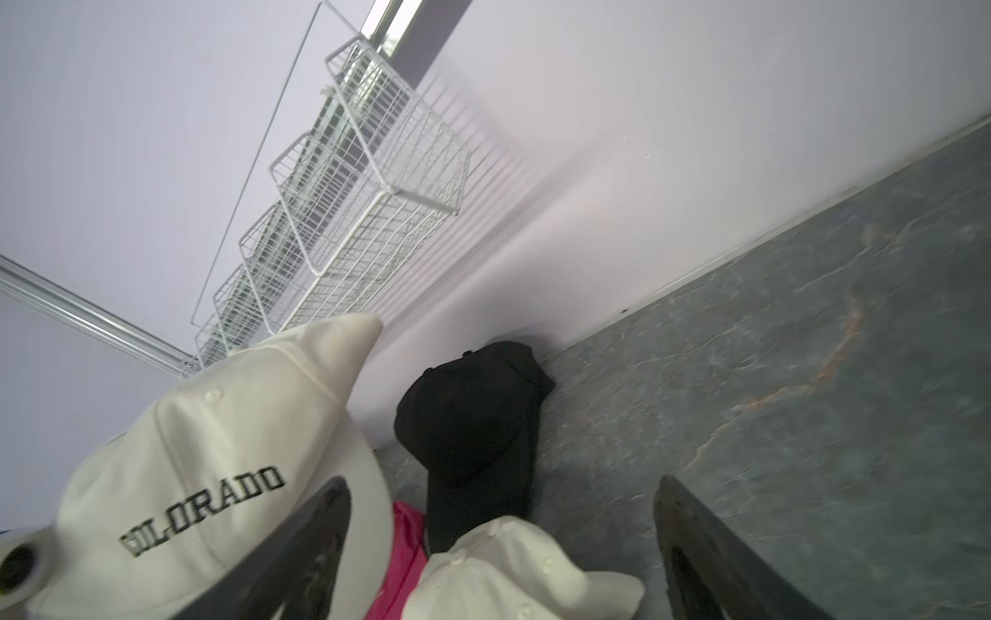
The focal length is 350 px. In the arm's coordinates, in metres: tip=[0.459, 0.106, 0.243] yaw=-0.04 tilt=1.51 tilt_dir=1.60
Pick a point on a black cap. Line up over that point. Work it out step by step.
Black cap: pixel (473, 424)
Where the gripper would land: below the picture
Offset right in the picture ≈ -0.188 m
Offset up in the picture ≈ 0.218 m
Picture right, in the arm's axes = (cos(yaw), sin(yaw)) = (cos(-0.04), sin(-0.04)) = (0.999, -0.040)
Picture up, in the arm's axes = (-sin(yaw), cos(yaw)) = (0.040, 0.999)
Move = offset right × picture right + offset up × picture up = -0.188 × (0.999, -0.040) + 0.218 × (0.040, 0.999) = (-0.179, 0.225) m
New position = tip + move = (0.459, 0.106) + (-0.179, 0.225) = (0.280, 0.331) m
Length of the move = √((-0.179)² + 0.225²) = 0.288 m
Already lined up (within 0.02 m)? 0.288 ≥ 0.02, so no
